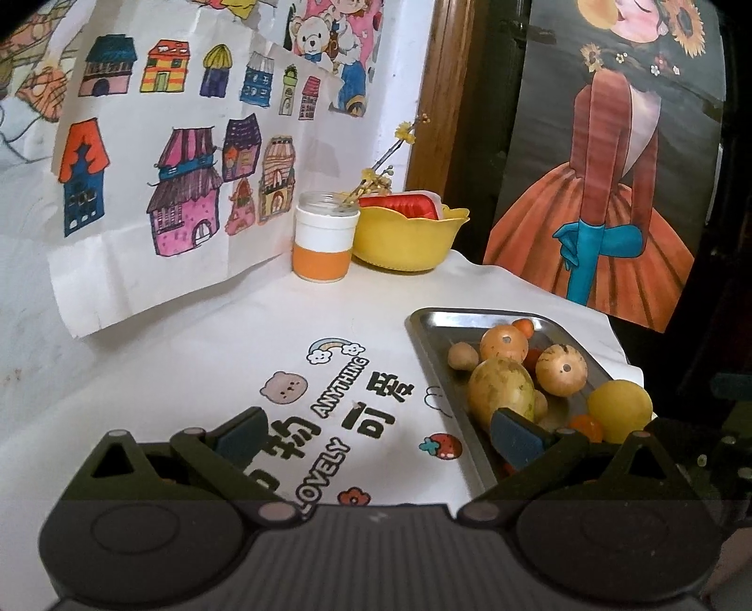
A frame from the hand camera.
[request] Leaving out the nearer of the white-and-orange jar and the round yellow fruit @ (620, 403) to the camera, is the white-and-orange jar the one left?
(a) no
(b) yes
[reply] (b) yes
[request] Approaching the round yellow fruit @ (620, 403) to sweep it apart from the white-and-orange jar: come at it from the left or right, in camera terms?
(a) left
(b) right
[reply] (a) left
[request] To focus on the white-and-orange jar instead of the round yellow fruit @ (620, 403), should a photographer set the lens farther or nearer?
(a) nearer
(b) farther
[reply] (b) farther
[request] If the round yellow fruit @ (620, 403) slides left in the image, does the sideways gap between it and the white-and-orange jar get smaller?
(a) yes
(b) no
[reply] (a) yes
